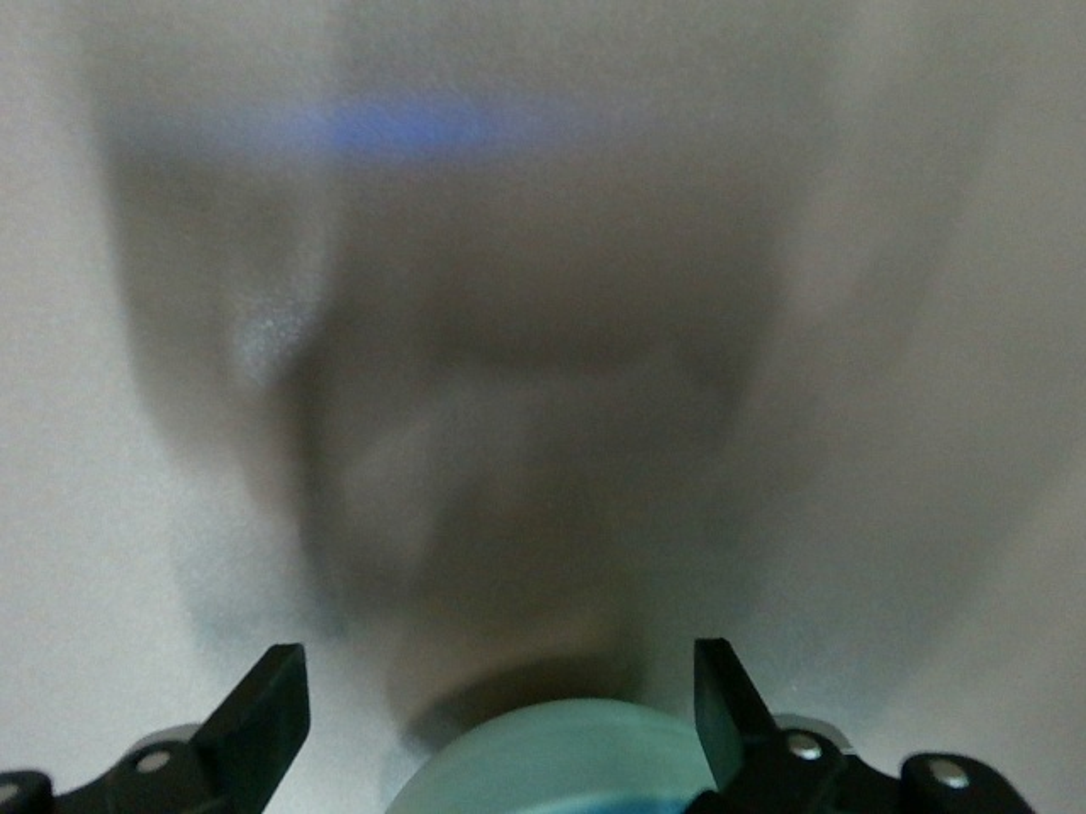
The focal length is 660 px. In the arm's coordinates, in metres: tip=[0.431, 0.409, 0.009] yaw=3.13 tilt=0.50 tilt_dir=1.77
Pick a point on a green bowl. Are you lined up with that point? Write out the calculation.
Green bowl: pixel (543, 755)
Where the gripper would land: (500, 611)
Offset right in the picture ≈ 0.007 m
Offset up in the picture ≈ -0.014 m
Picture right, in the arm's axes = (cos(yaw), sin(yaw)) = (cos(3.13), sin(3.13)) = (-1.000, 0.012)
Picture up, in the arm's axes = (-sin(yaw), cos(yaw)) = (-0.012, -1.000)
Move = offset right × picture right + offset up × picture up = 0.007 × (-1.000, 0.012) + (-0.014) × (-0.012, -1.000) = (-0.007, 0.014) m
Target = tip + move = (0.431, 0.409) + (-0.007, 0.014) = (0.424, 0.423) m
Length of the move = √((-0.007)² + 0.014²) = 0.016 m
Lined up (within 0.02 m)? 0.016 < 0.02, so yes
